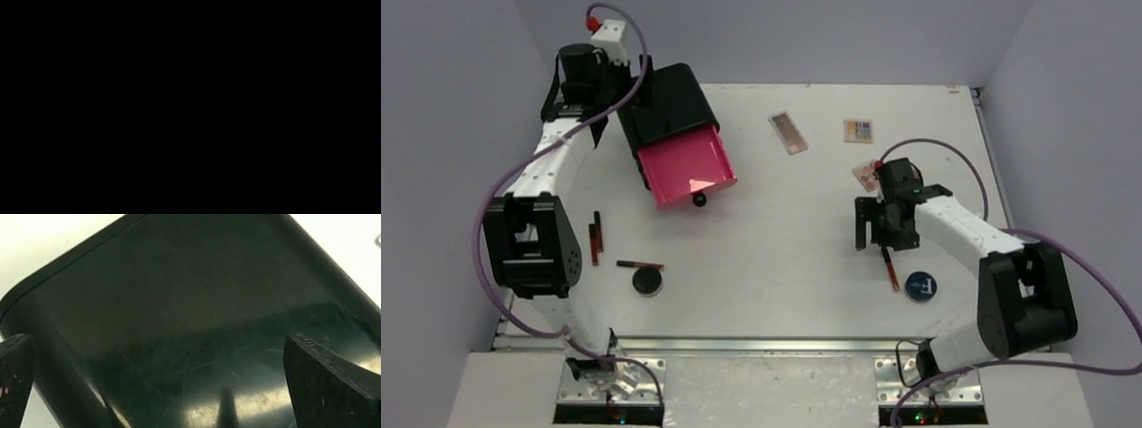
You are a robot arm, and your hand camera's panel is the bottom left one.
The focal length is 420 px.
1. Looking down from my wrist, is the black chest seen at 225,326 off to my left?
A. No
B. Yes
A
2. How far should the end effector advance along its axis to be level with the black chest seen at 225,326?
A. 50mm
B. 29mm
A
